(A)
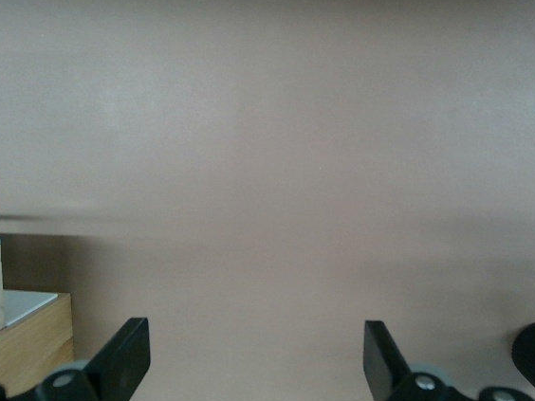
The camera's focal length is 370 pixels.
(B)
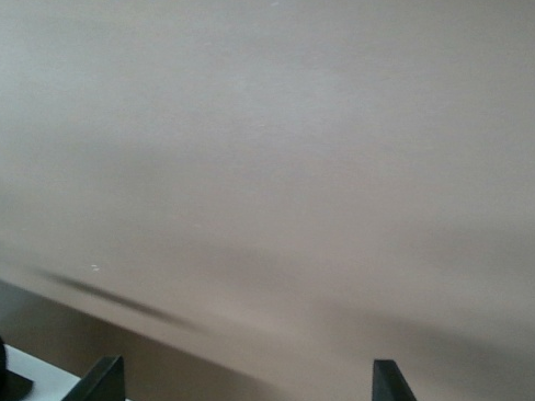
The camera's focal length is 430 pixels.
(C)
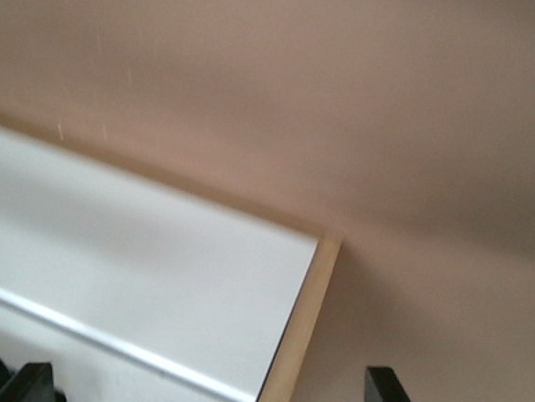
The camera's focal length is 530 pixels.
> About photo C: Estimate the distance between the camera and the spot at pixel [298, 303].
Roughly 9.9 inches from the viewpoint.
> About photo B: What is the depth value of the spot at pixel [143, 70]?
It's 14.7 inches away.
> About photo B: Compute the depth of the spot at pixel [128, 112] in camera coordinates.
15.1 inches, roughly.
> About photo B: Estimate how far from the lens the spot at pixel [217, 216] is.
Looks like 14.2 inches.
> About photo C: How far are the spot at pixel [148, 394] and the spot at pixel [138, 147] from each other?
roughly 5.6 inches
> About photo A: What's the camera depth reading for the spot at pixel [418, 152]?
I'd say 20.6 inches.
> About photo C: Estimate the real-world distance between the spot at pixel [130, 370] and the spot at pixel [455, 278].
About 6.8 inches.
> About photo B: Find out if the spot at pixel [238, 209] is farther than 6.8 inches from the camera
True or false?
true
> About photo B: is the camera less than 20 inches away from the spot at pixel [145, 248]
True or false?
true
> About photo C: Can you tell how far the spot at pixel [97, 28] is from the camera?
Approximately 10.3 inches.
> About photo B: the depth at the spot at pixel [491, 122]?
Close to 10.9 inches.
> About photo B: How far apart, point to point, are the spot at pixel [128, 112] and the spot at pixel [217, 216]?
About 4.9 inches.
